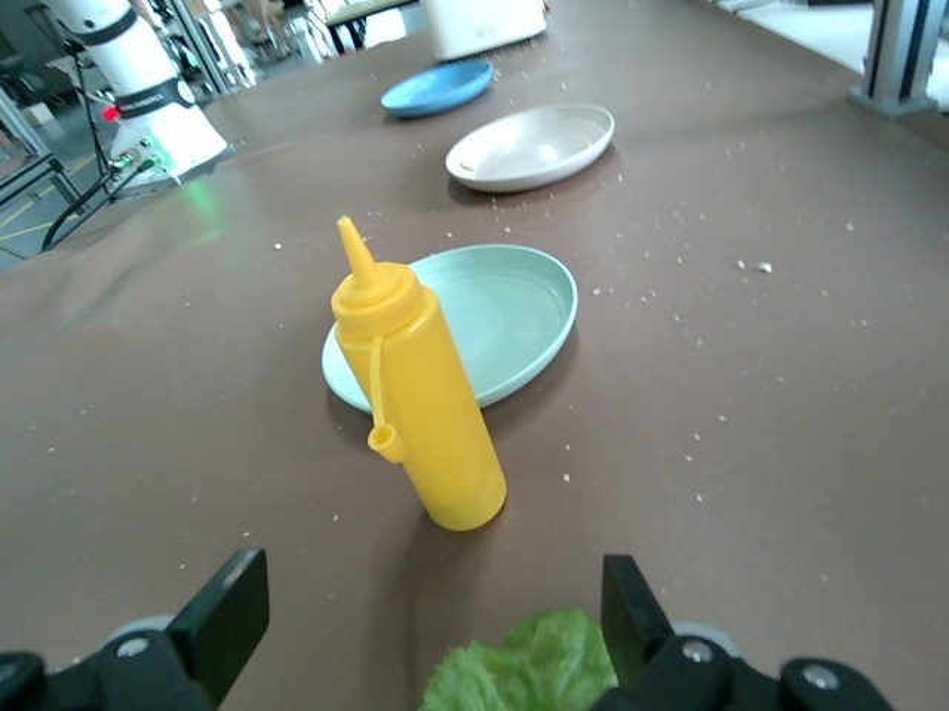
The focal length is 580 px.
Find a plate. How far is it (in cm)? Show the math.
Location: (528, 148)
Edges: (450, 172), (614, 125)
Span in the image = sqrt((614 - 450)^2 + (172 - 125)^2) = 171 px
Actual span: about 19.1 cm
Depth = focal length * actual span / span in the image = 580 * 19.1 / 171 = 64.8 cm
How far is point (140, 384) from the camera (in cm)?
53.0
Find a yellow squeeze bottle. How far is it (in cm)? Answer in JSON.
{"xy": [393, 336], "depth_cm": 23.4}
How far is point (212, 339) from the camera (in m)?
0.558
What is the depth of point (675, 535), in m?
0.283
